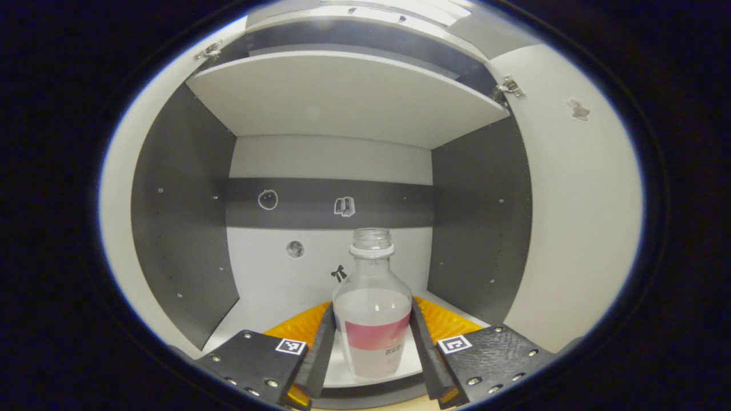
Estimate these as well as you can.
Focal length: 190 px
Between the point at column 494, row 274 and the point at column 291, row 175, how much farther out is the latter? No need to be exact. 12 cm
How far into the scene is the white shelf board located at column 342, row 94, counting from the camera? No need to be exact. 23 cm
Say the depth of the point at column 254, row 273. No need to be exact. 33 cm
